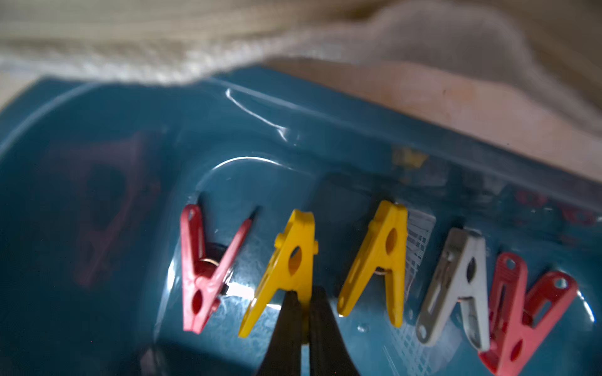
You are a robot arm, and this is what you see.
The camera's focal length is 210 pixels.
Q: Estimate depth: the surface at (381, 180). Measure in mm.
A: The depth is 106 millimetres.
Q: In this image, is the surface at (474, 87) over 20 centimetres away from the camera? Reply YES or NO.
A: NO.
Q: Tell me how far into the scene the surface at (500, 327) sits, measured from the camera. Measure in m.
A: Estimated at 0.105 metres.
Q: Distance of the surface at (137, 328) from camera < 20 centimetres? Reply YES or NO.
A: YES.
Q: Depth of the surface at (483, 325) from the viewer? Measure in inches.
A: Roughly 4.1 inches from the viewpoint.
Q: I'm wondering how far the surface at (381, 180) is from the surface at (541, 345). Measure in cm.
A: About 12.2 centimetres.
